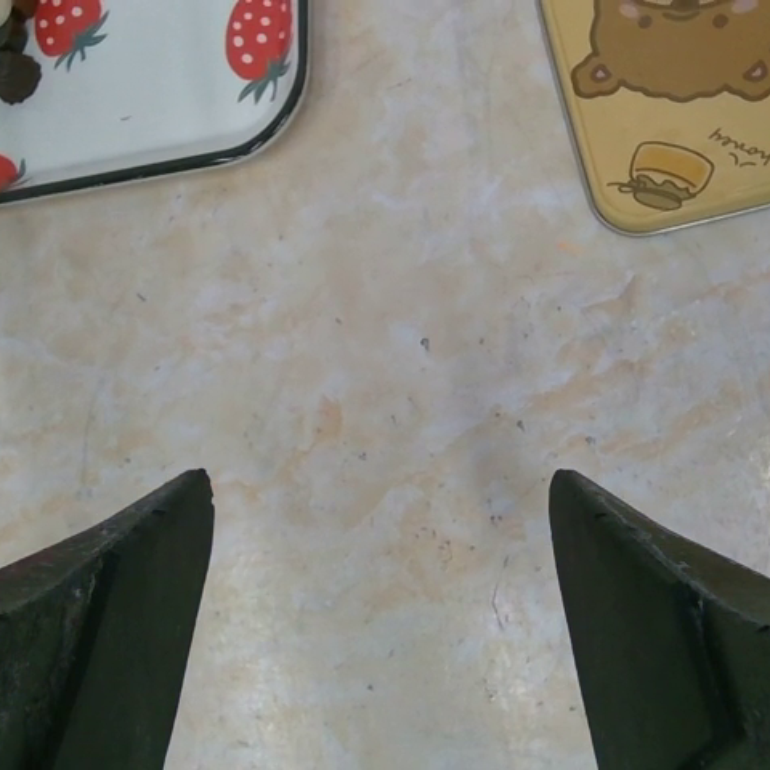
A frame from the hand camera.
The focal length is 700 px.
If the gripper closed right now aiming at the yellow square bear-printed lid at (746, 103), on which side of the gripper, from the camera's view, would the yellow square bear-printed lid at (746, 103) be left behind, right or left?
Right
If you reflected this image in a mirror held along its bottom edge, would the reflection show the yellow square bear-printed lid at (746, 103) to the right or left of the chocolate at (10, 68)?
Right
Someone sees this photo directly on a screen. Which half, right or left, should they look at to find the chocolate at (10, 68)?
Left
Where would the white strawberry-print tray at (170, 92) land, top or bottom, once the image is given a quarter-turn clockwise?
Top
